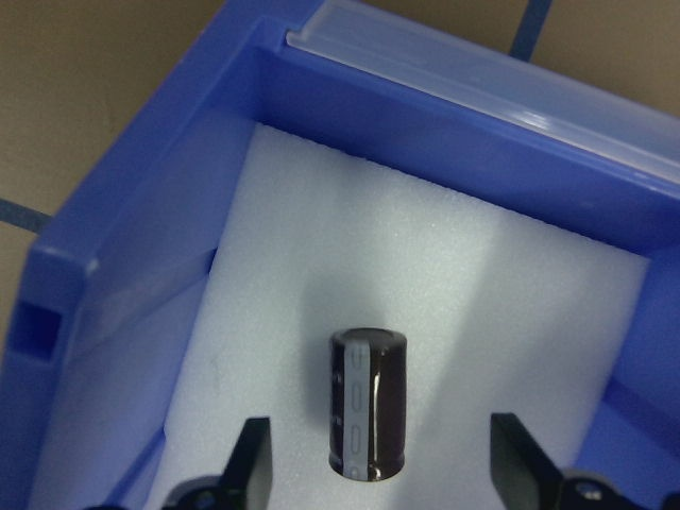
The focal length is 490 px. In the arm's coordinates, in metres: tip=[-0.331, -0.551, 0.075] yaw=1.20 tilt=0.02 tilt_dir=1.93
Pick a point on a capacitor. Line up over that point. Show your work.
Capacitor: pixel (367, 355)
Spot straight below the gripper: (373, 406)
Gap right in the picture: about -0.002 m
Gap up in the picture: about 0.020 m
Picture right, in the arm's axes = (cos(yaw), sin(yaw)) = (cos(1.20), sin(1.20)) = (0.362, 0.932)
Picture up, in the arm's axes = (-sin(yaw), cos(yaw)) = (-0.932, 0.362)
Move = gap right * picture right + gap up * picture up = -0.002 * (0.362, 0.932) + 0.020 * (-0.932, 0.362) = (-0.019, 0.005) m
Target = tip + move = (-0.331, -0.551) + (-0.019, 0.005) = (-0.350, -0.546) m
Length of the move = sqrt((-0.019)^2 + 0.005^2) = 0.01965 m
Lined up before the move (within 0.02 m)? 0.01965 < 0.02, so yes
